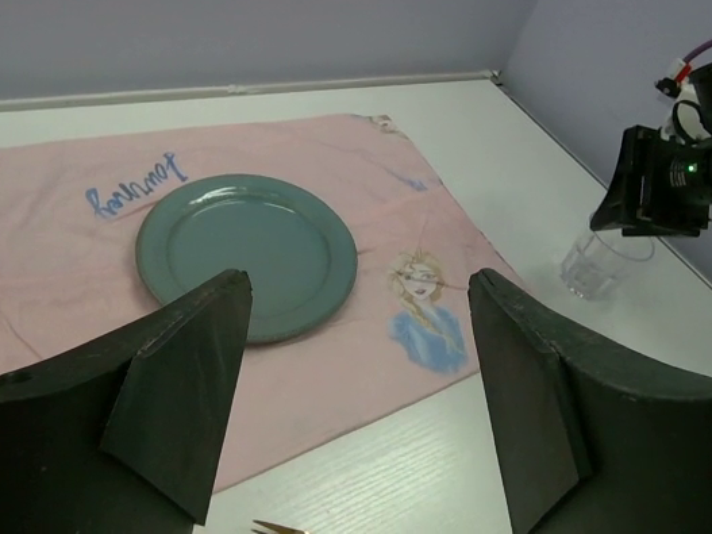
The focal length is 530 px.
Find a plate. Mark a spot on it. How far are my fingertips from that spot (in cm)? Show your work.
Where the fingertips would meet: at (360, 274), depth ≈ 14.9 cm
Plate: at (266, 229), depth ≈ 57.4 cm
Ahead = object depth − fingertip depth = 57.4 − 14.9 = 42.5 cm
Right of the fingertips ≈ -11.8 cm
Down from the fingertips ≈ -0.3 cm
Straight-line distance = √(ahead² + right² + down²) = √(42.5² + (-11.8)² + (-0.3)²) = 44.1 cm
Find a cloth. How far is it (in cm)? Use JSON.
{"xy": [42, 216], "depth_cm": 51.4}
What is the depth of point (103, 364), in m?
0.080
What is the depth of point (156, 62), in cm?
69.2
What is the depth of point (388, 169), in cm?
71.9
